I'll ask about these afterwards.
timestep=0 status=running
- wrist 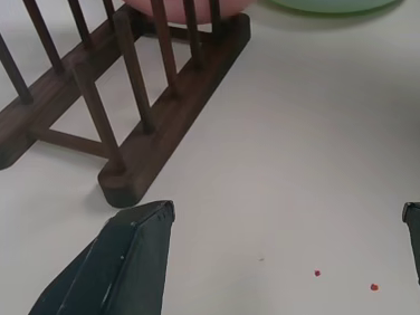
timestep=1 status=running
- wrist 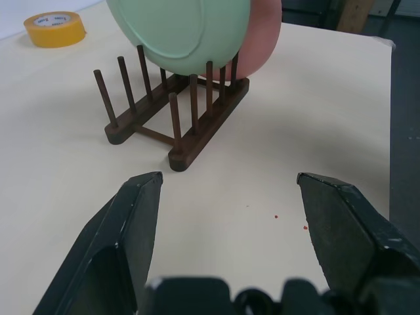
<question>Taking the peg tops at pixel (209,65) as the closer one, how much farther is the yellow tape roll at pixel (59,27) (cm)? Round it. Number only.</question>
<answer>22</answer>
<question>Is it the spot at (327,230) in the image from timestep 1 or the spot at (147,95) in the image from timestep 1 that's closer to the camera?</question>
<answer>spot at (327,230) in the image from timestep 1</answer>
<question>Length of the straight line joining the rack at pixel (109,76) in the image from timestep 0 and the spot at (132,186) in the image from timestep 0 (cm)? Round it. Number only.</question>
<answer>14</answer>
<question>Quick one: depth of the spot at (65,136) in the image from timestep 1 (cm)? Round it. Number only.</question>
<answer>33</answer>
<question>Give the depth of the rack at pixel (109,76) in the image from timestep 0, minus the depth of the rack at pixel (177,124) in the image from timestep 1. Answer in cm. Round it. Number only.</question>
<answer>10</answer>
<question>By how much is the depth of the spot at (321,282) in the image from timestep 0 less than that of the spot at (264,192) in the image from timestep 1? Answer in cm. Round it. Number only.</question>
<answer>6</answer>
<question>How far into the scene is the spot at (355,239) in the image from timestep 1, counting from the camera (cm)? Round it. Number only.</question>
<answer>7</answer>
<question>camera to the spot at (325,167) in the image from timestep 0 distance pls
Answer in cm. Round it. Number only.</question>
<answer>26</answer>
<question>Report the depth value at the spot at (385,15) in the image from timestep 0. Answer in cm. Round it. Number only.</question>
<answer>37</answer>
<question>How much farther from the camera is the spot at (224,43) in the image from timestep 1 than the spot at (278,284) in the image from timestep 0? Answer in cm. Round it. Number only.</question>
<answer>5</answer>
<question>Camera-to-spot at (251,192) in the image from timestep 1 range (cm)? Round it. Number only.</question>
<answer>26</answer>
